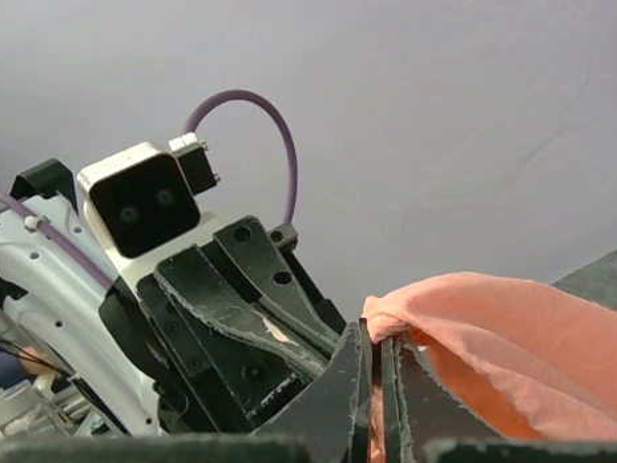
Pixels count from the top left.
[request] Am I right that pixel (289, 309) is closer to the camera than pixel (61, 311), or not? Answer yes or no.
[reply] yes
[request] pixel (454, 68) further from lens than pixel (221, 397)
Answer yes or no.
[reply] yes
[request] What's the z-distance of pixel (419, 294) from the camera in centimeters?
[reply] 14.2 centimetres
